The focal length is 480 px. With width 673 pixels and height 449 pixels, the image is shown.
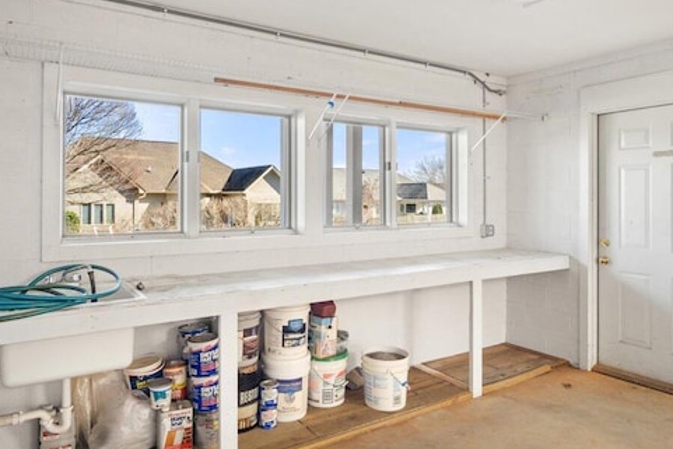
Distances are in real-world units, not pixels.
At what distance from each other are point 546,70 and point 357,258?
2.34 meters

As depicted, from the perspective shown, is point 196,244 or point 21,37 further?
point 196,244

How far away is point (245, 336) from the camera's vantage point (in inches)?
114

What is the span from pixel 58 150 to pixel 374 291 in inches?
75.7

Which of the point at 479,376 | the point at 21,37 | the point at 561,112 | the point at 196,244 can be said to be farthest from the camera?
the point at 561,112

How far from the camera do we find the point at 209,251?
294 centimetres

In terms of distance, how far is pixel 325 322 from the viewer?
3.16m

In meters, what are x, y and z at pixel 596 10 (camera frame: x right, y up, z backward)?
(1.54, 1.27, -2.86)

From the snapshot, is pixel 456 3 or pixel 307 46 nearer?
pixel 456 3

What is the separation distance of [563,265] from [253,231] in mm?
2527

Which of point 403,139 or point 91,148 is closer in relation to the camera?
point 91,148

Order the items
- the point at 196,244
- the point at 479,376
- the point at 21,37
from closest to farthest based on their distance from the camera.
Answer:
the point at 21,37 → the point at 196,244 → the point at 479,376

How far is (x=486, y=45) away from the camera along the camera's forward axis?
11.5 feet

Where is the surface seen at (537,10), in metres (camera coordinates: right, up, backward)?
(1.19, 1.27, -2.85)

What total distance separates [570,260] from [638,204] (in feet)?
2.16

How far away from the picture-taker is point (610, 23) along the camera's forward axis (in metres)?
3.07

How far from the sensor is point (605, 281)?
3.99m

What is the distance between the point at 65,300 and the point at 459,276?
2.38 m

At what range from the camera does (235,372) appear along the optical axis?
245 centimetres

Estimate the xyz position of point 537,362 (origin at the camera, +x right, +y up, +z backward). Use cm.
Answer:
(164, -113, -407)

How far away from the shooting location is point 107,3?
2.56 m

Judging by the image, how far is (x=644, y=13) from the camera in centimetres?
292

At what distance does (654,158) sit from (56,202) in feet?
13.1
